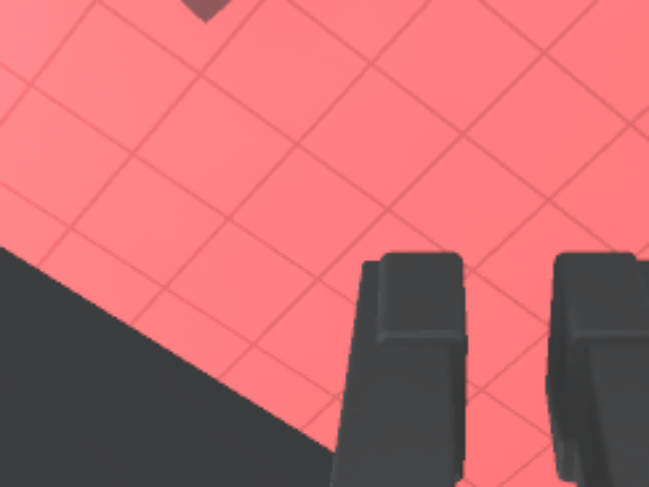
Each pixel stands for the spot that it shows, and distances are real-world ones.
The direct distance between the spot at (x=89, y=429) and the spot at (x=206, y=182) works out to 549 millimetres.
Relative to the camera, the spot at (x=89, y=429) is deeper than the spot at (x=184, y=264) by 485 millimetres.
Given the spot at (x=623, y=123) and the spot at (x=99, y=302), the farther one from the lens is the spot at (x=99, y=302).
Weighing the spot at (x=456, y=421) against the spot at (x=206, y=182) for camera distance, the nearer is the spot at (x=456, y=421).
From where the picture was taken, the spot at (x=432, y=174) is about 419 millimetres away.
